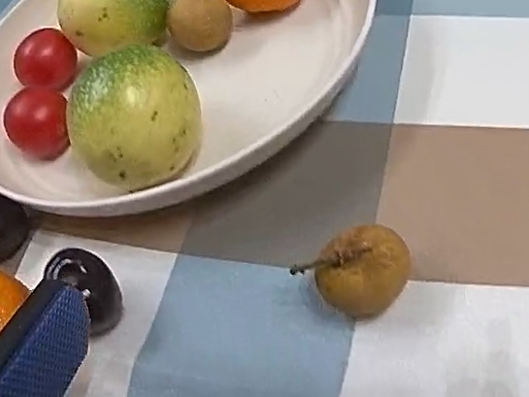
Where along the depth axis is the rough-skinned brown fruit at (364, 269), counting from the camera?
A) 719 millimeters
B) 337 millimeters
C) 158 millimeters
C
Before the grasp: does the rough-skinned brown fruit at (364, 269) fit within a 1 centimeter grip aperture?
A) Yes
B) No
B
